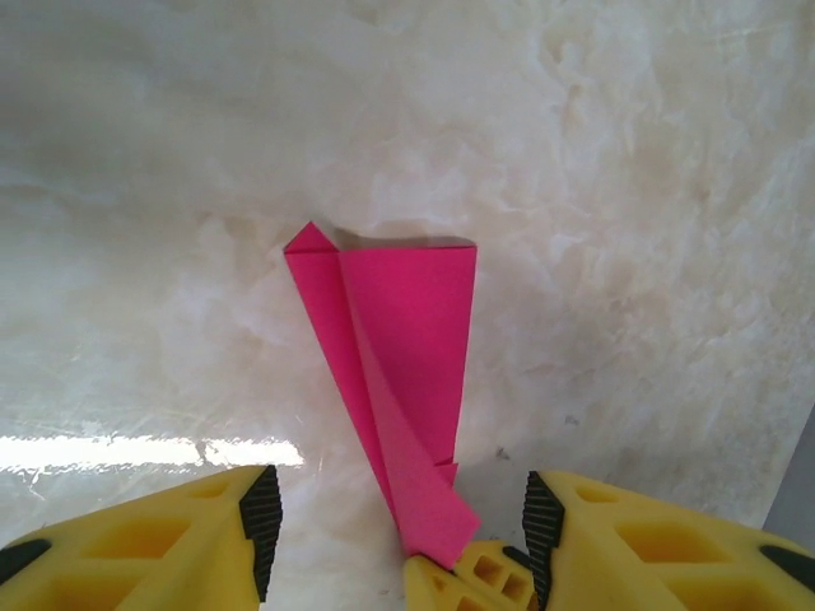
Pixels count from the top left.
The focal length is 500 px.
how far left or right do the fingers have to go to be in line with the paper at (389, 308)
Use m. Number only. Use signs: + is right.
-0.005
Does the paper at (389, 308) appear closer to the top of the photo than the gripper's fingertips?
yes
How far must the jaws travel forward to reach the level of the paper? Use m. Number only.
0.098
